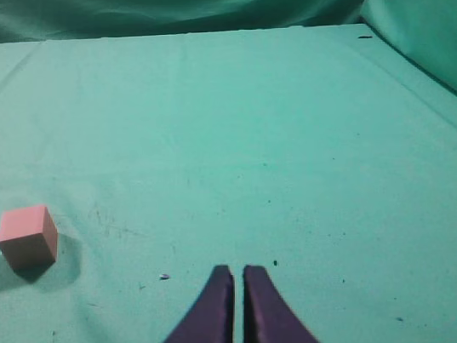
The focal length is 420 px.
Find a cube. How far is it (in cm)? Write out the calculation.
Location: (27, 236)
Opposite edges: (22, 207), (31, 270)
Size in pixels = √((31 − 22)² + (270 − 207)²) = 64 px
Real size ≈ 4.6 cm
Distance from the camera = focal length × real size ÷ size in pixels = 420 × 4.6 ÷ 64 = 30.2 cm
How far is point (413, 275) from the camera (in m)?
0.279
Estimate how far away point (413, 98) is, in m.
0.465
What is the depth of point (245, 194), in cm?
35.1
